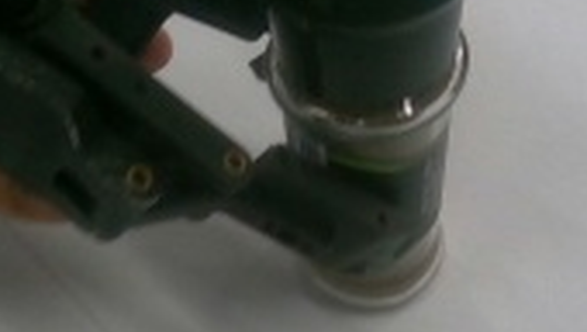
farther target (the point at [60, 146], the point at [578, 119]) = point at [578, 119]
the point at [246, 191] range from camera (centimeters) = 15.5
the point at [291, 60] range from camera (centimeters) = 14.5
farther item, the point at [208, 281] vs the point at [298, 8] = point at [208, 281]
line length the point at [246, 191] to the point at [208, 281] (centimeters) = 7.1
